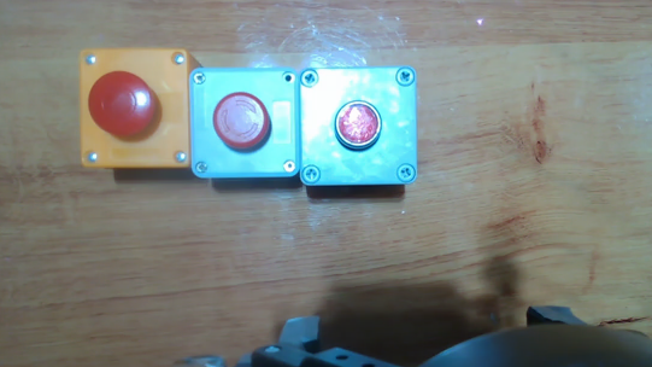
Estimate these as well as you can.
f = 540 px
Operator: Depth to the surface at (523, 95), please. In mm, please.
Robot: 428 mm.
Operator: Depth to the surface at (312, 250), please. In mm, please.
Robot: 429 mm.
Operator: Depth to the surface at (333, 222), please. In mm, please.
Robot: 429 mm.
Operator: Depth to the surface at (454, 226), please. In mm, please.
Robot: 428 mm.
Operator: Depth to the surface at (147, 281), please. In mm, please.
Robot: 429 mm.
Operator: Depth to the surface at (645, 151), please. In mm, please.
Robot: 428 mm.
